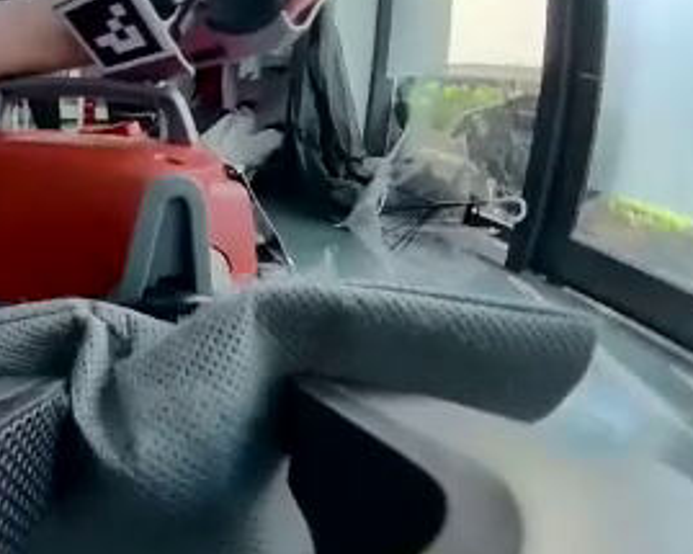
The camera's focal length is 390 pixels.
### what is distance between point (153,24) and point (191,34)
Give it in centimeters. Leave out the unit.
2.4

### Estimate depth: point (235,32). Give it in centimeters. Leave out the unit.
16.5

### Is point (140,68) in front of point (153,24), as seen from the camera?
No

